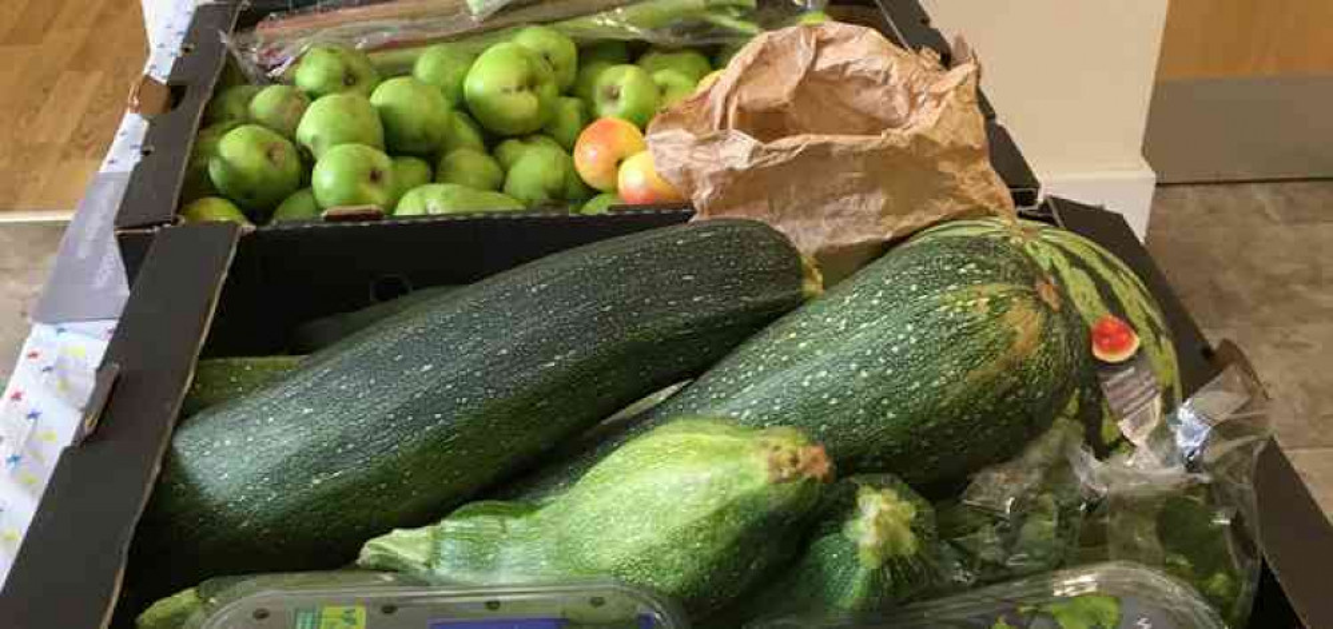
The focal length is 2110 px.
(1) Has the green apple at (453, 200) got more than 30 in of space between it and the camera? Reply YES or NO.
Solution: YES
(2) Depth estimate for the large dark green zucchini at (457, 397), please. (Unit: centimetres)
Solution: about 106.3 cm
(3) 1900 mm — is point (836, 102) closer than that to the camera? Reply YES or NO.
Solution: YES
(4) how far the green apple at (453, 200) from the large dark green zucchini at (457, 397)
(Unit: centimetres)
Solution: about 33.0 cm
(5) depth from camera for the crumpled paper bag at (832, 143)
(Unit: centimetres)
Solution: about 120.8 cm
